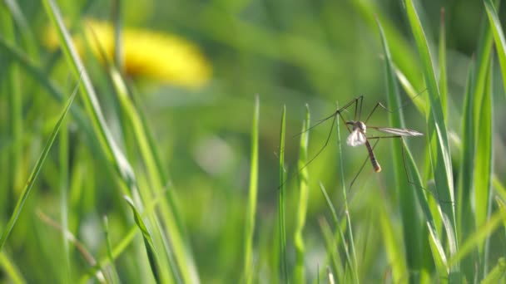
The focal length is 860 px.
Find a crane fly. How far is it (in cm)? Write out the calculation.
Pixel: (362, 132)
Opposite edges: (312, 125), (422, 134)
Apparent span = sqrt((422 - 312)**2 + (134 - 125)**2) = 110 px
True span ~ 3.1 cm
Depth = focal length * true span / apparent span = 860 * 3.1 / 110 = 24.2 cm
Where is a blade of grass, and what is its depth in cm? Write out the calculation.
Pixel: (400, 175)
Opposite edges: (378, 21), (413, 280)
Apparent span = sqrt((413 - 378)**2 + (280 - 21)**2) = 261 px
True span ~ 7.9 cm
Depth = focal length * true span / apparent span = 860 * 7.9 / 261 = 26.0 cm
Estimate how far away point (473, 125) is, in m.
0.259
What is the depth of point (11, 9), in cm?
33.8
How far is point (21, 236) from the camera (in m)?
0.338
